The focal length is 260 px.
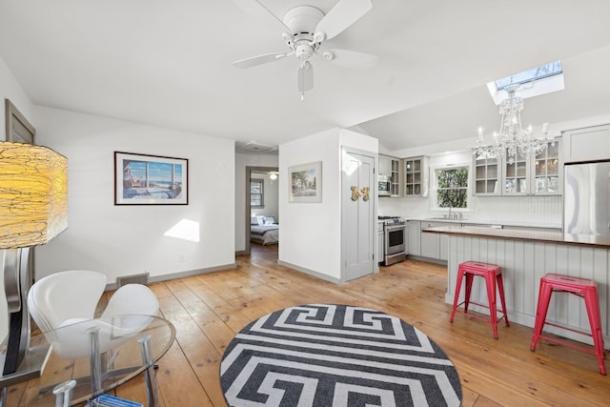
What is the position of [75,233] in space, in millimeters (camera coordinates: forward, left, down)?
(3400, 2985, 385)

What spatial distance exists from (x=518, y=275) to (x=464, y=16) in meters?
2.50

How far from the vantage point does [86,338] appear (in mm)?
1263

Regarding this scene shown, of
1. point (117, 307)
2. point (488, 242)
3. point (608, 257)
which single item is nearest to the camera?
point (117, 307)

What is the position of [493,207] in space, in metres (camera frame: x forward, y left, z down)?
(5.02, -3.62, 0.07)

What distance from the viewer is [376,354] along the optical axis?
2.15 metres

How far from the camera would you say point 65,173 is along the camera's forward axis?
5.58 feet

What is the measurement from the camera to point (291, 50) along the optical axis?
2.04m

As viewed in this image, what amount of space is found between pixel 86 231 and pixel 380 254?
4675 millimetres

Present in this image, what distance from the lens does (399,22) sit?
5.55ft

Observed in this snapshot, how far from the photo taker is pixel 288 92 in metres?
2.81

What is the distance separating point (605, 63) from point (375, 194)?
10.6ft

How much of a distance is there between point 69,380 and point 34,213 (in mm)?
797

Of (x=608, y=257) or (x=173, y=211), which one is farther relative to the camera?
(x=173, y=211)

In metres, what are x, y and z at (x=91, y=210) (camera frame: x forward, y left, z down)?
(3.50, 2.87, 0.09)

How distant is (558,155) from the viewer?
163 inches

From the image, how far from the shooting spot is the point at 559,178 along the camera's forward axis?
159 inches

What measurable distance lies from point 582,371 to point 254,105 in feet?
12.5

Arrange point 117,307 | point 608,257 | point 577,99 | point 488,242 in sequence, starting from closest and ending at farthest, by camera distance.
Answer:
point 117,307 < point 608,257 < point 488,242 < point 577,99

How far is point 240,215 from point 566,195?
5.67m

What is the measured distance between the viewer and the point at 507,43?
1898 millimetres

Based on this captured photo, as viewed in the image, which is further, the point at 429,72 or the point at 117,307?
the point at 429,72
